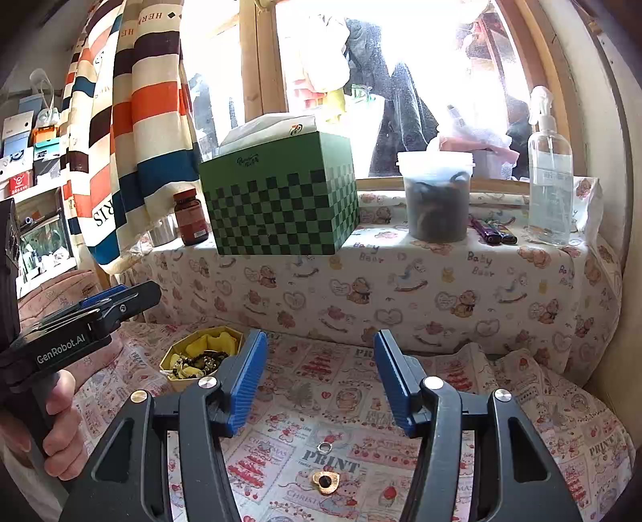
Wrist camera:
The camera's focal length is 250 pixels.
[request] I'd like to know the distance between the spot at pixel (337, 438) and the spot at pixel (374, 147). In inches, please. Roughly is fine. Don't use digits.
[reply] twenty-nine inches
[request] Compute the depth of the spot at pixel (185, 380) in camera coordinates. In inches, please. Roughly is fine. Don't use digits.
[reply] nine inches
[request] Camera-to-spot at pixel (337, 438) range, in inches? Roughly is fine. Don't use digits.
[reply] eight inches
[request] If I'm looking through this camera, how far away is the spot at pixel (467, 368), in inches? Roughly is fine. Don't use digits.
[reply] nine inches
[request] So how far away from us is the spot at pixel (374, 147) in this picture, in inches? Roughly is fine. Don't use digits.
[reply] twenty-seven inches
